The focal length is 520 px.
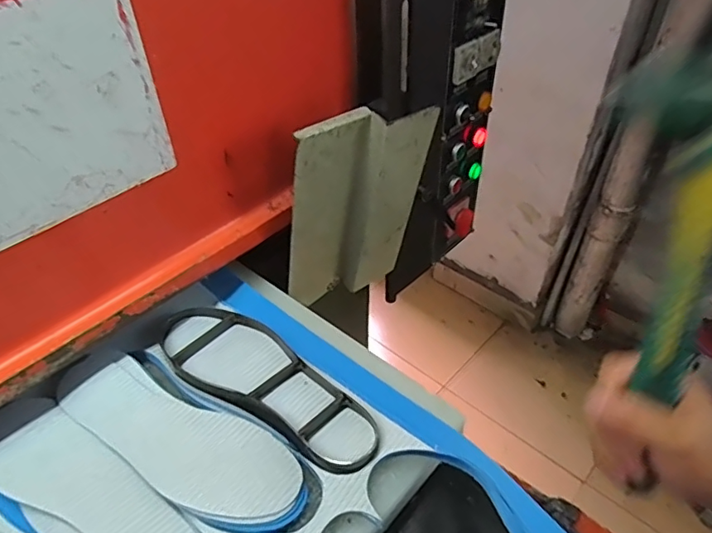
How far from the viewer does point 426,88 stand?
66.4 cm

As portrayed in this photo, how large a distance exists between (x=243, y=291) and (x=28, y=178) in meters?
0.268

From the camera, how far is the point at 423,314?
2005 millimetres

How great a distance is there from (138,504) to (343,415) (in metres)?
0.192

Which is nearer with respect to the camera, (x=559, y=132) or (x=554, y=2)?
(x=554, y=2)

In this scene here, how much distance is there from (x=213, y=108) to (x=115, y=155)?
10.8cm

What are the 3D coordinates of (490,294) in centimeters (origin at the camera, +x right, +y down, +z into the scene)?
(51.3, 10.6, 198.1)

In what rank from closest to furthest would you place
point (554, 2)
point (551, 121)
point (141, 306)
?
1. point (141, 306)
2. point (554, 2)
3. point (551, 121)

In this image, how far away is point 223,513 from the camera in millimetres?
435

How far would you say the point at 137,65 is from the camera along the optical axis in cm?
43.9

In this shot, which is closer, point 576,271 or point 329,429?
point 329,429

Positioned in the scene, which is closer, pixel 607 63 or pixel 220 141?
pixel 220 141

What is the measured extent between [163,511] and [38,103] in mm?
341

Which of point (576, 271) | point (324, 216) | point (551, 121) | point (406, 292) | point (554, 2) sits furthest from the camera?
point (406, 292)

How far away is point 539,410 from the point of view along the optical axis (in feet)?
5.590

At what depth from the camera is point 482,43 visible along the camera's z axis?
70.8cm

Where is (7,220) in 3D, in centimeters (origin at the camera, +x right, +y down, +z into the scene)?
(-27.9, -3.7, 41.5)

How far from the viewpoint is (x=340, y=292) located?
857mm

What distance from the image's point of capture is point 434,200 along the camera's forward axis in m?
0.735

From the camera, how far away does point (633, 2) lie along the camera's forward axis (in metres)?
1.178

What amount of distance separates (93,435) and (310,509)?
0.212 m

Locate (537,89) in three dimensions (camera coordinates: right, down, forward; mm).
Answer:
(503, -490, 1439)

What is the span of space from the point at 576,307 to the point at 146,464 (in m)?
1.696
